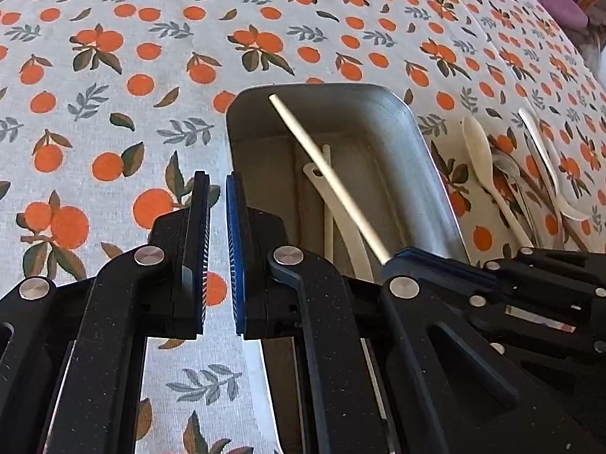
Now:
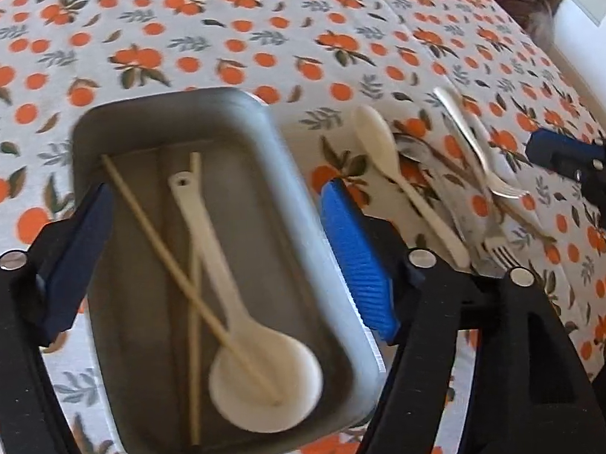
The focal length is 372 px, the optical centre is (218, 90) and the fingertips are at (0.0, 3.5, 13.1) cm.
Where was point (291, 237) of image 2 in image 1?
[415, 236]
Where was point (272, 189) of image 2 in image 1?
[399, 188]
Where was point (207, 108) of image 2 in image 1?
[347, 102]
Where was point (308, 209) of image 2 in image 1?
[447, 212]
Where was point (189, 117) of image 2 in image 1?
[328, 109]
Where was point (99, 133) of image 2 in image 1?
[243, 116]
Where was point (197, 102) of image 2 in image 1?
[340, 95]
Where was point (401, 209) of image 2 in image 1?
[494, 219]
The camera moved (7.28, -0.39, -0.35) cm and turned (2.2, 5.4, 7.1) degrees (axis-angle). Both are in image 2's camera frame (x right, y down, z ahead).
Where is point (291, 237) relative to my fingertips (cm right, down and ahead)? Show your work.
Match in image 1: (415, 236)
Lens distortion: too large to triangulate
Estimated depth ≈ 21.9 cm
Right of the camera ≈ 4.6 cm
Down from the camera ≈ 9.3 cm
From the fingertips = (right, down, depth) - fingertips = (4.6, 9.3, 21.9) - (0.0, 3.5, 13.1) = (4.6, 5.8, 8.8) cm
Between the fingers? no
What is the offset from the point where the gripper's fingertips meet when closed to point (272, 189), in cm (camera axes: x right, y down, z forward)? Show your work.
Match in image 1: (399, 188)
Lens distortion: too large to triangulate
Estimated depth ≈ 23.8 cm
Right of the camera ≈ 3.6 cm
Down from the camera ≈ 6.5 cm
From the fingertips = (right, down, depth) - fingertips = (3.6, 6.5, 23.8) - (0.0, 3.5, 13.1) = (3.6, 3.0, 10.7) cm
Between the fingers? no
